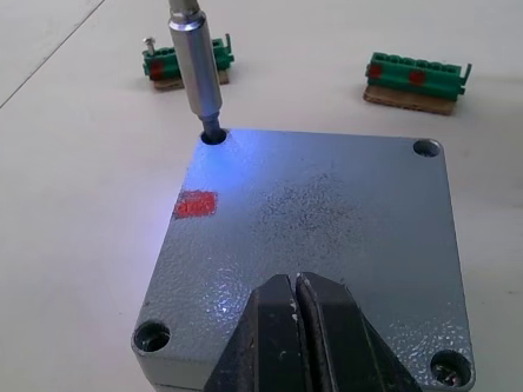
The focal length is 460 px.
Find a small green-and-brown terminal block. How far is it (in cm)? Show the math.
Location: (406, 82)
Opposite edges: (367, 77), (464, 90)
Size in pixels = sqrt((464 - 367)**2 + (90 - 77)**2) = 98 px
True size ~ 4.5 cm
Distance from the camera = focal length * true size / size in pixels = 460 * 4.5 / 98 = 21.1 cm
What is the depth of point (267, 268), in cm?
11.2
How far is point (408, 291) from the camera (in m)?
0.108
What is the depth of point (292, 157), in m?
0.135
